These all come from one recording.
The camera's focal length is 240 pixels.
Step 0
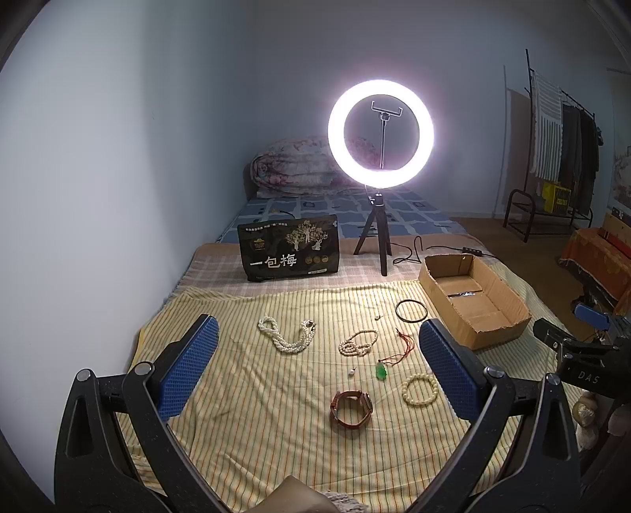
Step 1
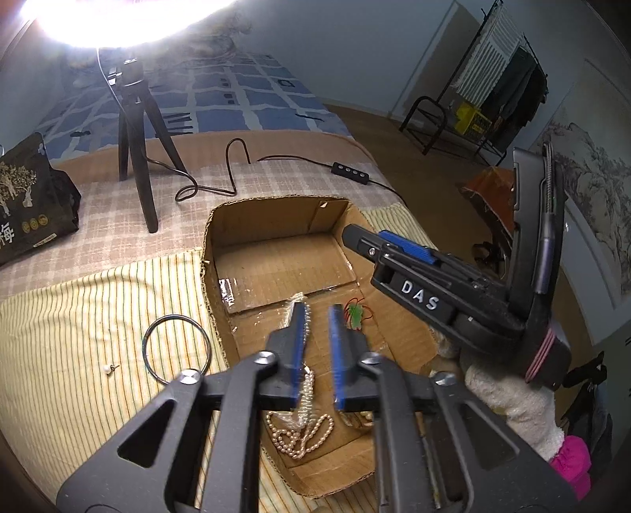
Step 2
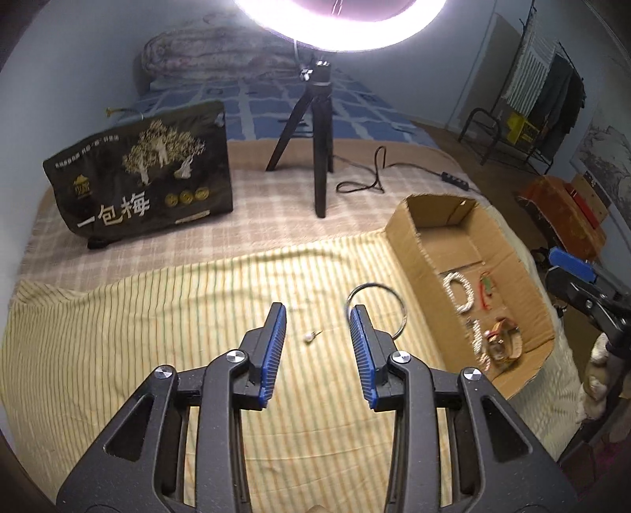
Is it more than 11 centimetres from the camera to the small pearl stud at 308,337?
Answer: Yes.
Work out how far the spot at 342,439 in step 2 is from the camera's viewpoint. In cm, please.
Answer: Roughly 16.6 centimetres.
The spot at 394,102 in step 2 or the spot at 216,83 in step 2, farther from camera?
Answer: The spot at 394,102 in step 2 lies farther out.
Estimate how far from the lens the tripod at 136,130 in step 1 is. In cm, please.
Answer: Roughly 18.3 centimetres from the viewpoint.
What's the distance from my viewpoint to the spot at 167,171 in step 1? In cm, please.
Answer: 30.7 centimetres, roughly.
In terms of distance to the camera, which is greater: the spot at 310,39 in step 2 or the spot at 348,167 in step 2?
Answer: The spot at 348,167 in step 2 sits farther back.
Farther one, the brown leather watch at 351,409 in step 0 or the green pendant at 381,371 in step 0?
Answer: the green pendant
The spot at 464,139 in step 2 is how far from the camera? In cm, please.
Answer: It's roughly 164.3 centimetres from the lens.
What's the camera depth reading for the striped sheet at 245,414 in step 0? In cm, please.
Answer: Approximately 27.8 centimetres.
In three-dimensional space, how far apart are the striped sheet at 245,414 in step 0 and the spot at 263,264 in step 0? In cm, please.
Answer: Roughly 35.6 centimetres in a straight line.
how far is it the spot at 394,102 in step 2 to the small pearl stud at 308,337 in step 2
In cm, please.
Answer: Around 183.8 centimetres, point to point.
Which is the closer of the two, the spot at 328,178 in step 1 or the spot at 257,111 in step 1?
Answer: The spot at 328,178 in step 1 is closer to the camera.
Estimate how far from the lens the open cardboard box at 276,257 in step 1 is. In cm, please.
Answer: Roughly 27.1 centimetres.
